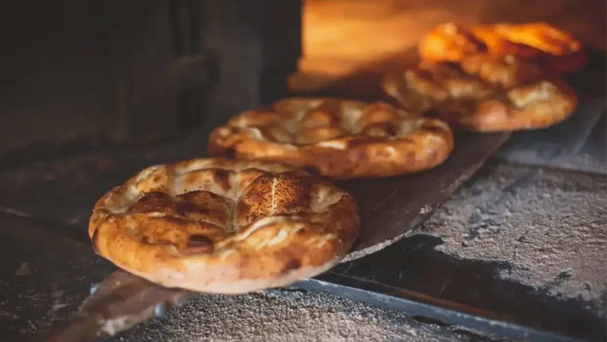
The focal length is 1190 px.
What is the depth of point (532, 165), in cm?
127.1
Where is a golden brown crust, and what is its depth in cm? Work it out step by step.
Pixel: (223, 225)
Endpoints: (88, 225), (358, 224)
Span in pixels = √((358 - 88)² + (225 - 224)²) = 270 px
Actual span ≈ 22.0 cm
Depth = focal length · actual span / span in pixels = 1190 · 22.0 / 270 = 97.0 cm
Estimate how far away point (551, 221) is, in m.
1.12
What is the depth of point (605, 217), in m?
1.12
